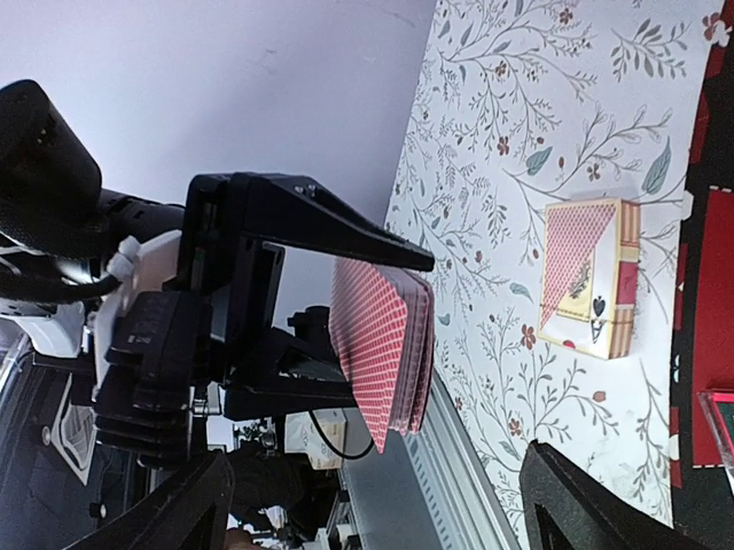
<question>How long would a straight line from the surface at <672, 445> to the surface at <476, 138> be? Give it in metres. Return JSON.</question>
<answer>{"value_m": 0.309}</answer>
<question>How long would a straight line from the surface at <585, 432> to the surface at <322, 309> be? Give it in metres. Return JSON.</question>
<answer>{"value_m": 0.343}</answer>
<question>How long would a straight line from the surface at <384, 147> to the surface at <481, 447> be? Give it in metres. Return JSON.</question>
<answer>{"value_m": 0.454}</answer>
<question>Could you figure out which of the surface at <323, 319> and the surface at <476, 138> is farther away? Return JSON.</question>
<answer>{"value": "surface at <323, 319>"}</answer>
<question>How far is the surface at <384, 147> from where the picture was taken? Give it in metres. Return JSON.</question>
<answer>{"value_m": 0.595}</answer>
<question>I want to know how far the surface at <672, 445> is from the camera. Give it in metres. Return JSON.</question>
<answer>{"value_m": 0.150}</answer>
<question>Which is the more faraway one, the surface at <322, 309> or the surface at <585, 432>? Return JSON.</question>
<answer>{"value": "surface at <322, 309>"}</answer>
